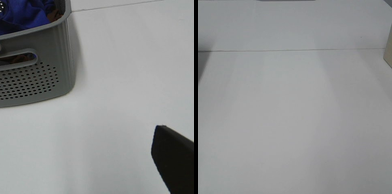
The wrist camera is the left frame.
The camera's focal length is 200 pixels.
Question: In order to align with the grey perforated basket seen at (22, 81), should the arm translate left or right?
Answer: Pretty sure it's left.

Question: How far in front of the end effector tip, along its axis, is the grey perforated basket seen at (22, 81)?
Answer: 0.267 metres or so.

